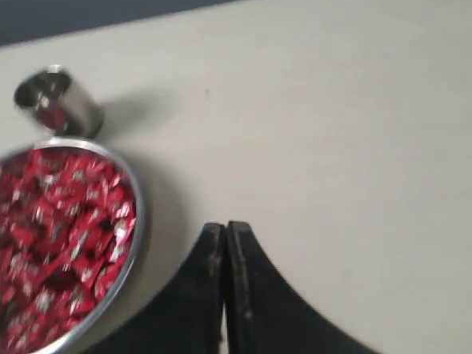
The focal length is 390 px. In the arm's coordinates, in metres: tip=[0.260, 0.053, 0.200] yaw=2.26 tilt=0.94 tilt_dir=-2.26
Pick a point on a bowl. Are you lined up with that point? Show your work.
Bowl: at (70, 337)
Going straight down, the gripper lands at: (291, 338)
Error right in the picture ≈ -0.161 m
Error up in the picture ≈ -0.001 m
Picture right, in the arm's axes = (cos(yaw), sin(yaw)) = (cos(2.26), sin(2.26)) = (-0.636, 0.772)
Picture up, in the arm's axes = (-sin(yaw), cos(yaw)) = (-0.772, -0.636)
Move = error right × picture right + error up × picture up = -0.161 × (-0.636, 0.772) + (-0.001) × (-0.772, -0.636) = (0.103, -0.124) m
Target = tip + move = (0.260, 0.053) + (0.103, -0.124) = (0.363, -0.071) m
Distance to move = √(0.103² + (-0.124)²) = 0.161 m
Lined up (within 0.02 m)? 0.161 ≥ 0.02, so no
